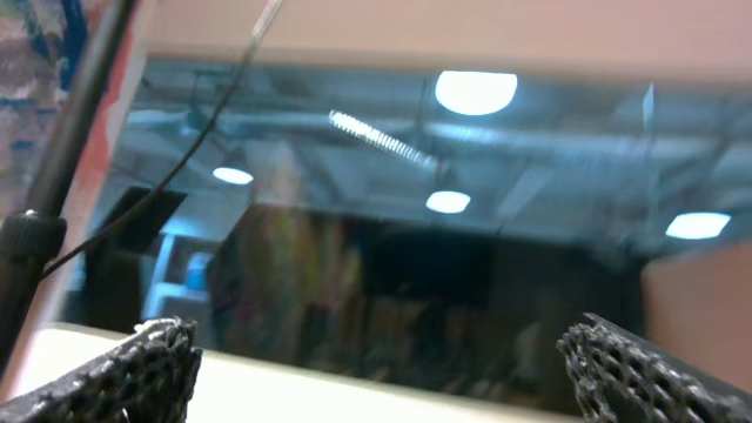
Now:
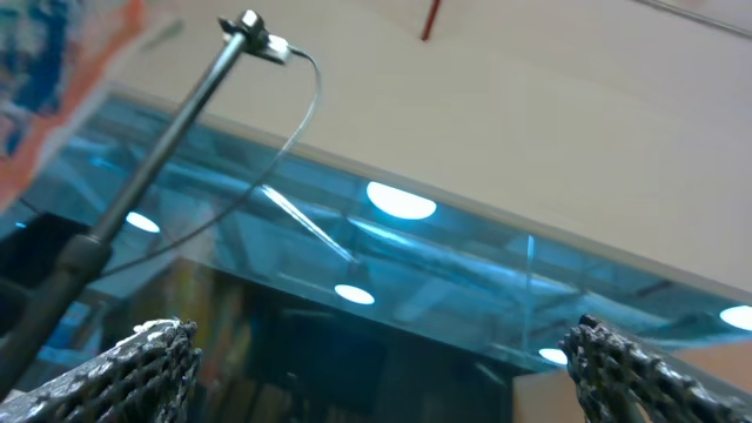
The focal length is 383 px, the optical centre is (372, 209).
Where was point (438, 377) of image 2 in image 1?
[553, 269]
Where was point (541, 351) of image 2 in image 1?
[674, 224]
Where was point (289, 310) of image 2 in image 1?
[385, 229]
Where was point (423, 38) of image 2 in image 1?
out of view
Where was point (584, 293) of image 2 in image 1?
[731, 146]
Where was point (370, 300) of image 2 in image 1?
[467, 201]
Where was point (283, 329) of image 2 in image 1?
[384, 248]
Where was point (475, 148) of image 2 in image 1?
out of view
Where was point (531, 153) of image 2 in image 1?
out of view
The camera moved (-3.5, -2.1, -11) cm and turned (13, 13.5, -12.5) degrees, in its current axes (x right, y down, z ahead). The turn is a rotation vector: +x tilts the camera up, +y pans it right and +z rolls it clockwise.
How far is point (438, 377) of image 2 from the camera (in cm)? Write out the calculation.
In image 1: (553, 269)
Lens distortion: small
With the camera's turn undone = (553, 269) rotated by (-13, -13.5, 12.5) degrees = (435, 383)
Shift in y = 383 − 377 = 6 px, too small to triangulate
Depth by eye ≈ 217.9 cm
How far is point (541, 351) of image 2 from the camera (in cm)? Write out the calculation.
In image 1: (674, 224)
Lens distortion: small
With the camera's turn undone = (674, 224) rotated by (-13, -13.5, 12.5) degrees = (542, 356)
Shift in y = 356 − 351 = 5 px, too small to triangulate
Depth by eye ≈ 224.0 cm
